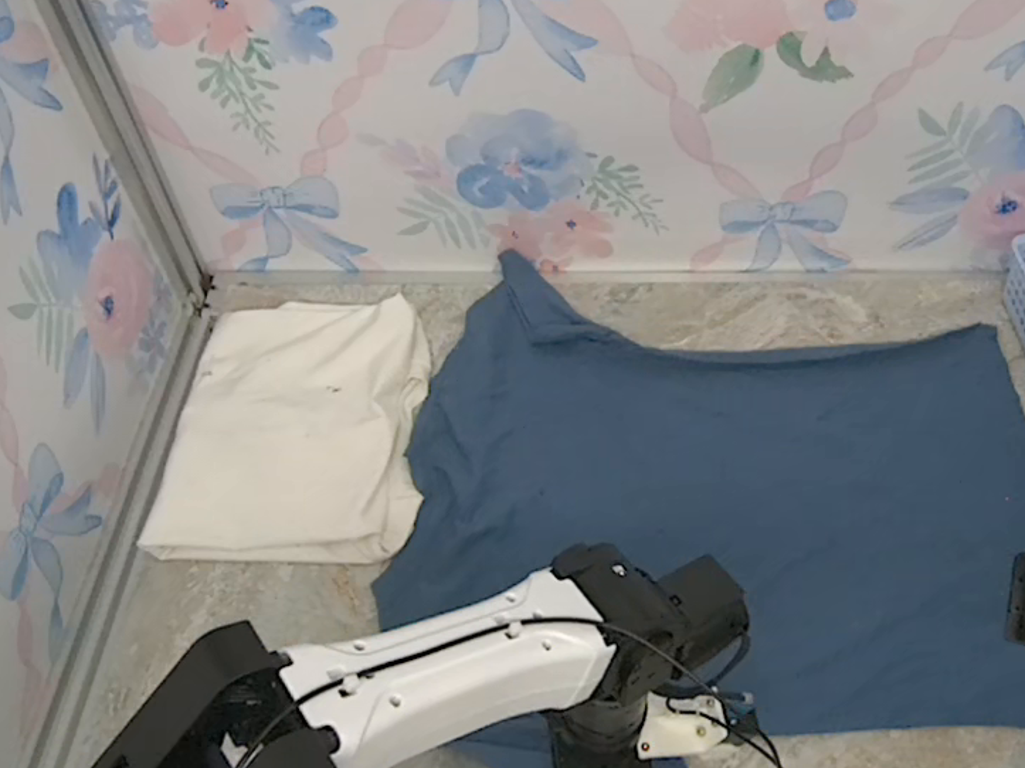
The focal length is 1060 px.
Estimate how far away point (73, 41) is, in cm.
99.0
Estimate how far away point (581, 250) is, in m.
1.243
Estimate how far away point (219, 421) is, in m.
1.093
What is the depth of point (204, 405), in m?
1.083
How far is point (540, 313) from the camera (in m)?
1.192
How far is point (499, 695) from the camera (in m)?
0.527
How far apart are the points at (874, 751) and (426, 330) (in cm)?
64.1
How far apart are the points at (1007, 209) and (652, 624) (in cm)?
80.8
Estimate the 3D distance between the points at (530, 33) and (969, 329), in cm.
57.1
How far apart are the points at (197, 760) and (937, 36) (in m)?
0.898
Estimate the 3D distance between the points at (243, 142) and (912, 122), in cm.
70.8
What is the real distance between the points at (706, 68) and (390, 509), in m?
0.536
